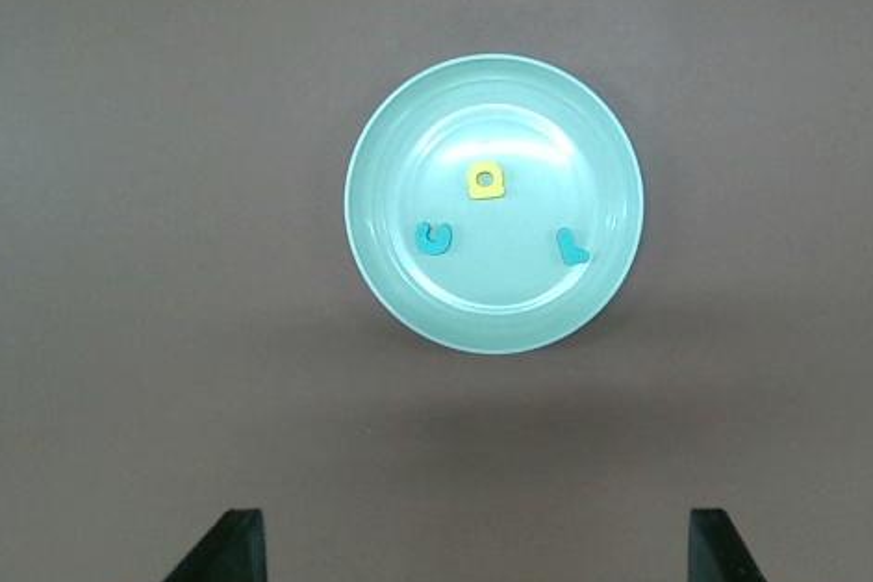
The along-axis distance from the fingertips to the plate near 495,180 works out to 33.5 cm.
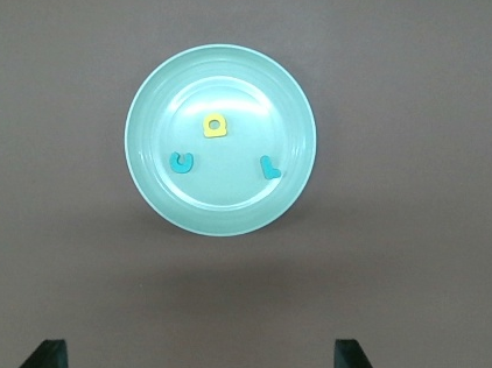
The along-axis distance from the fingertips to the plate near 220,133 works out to 32.7 cm.
